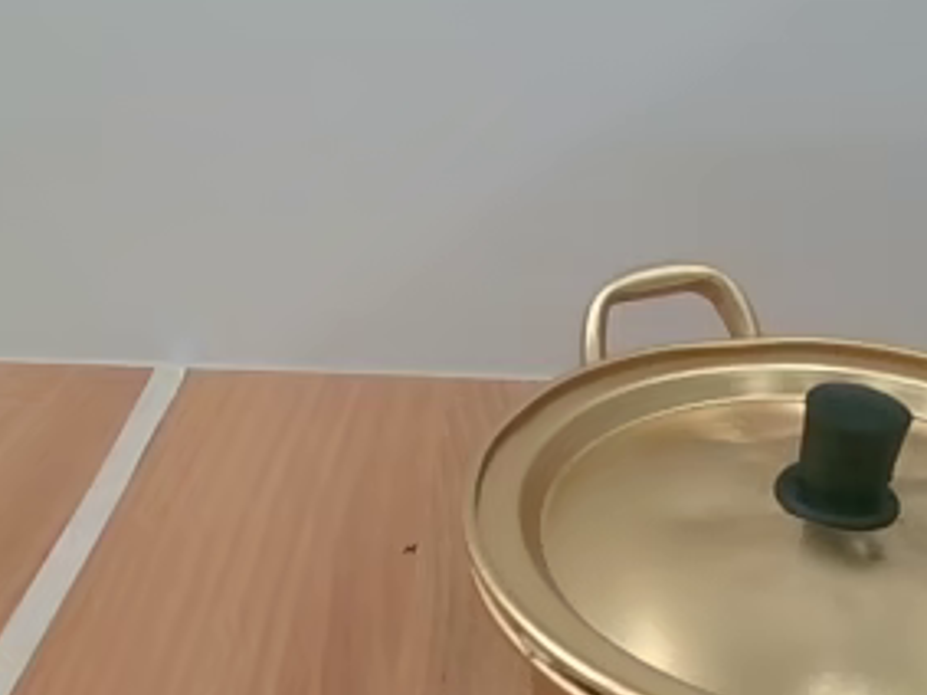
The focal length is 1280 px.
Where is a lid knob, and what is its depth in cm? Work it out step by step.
Position in the image: (836, 486)
Opposite edges: (827, 527), (873, 387)
Size in pixels = √((873 - 827)² + (527 - 387)²) = 147 px
Actual size ≈ 3.2 cm
Depth = focal length × actual size / size in pixels = 1280 × 3.2 / 147 = 27.9 cm
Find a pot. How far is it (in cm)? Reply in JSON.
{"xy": [866, 617], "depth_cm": 25.3}
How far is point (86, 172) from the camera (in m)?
0.460
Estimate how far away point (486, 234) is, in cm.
47.1
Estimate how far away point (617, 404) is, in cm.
33.4
